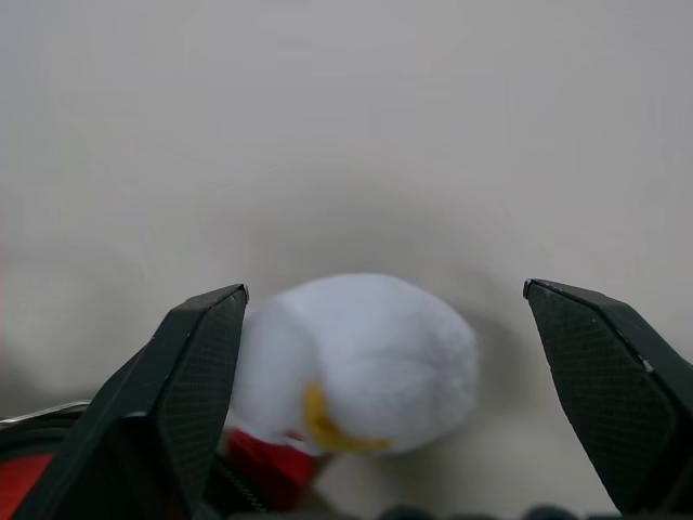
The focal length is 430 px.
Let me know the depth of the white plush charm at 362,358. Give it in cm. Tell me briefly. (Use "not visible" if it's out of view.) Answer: Looks like 9.9 cm.
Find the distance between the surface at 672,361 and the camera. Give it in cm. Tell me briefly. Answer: Roughly 6.5 cm.
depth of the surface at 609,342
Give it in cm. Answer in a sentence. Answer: I'd estimate 7.1 cm.
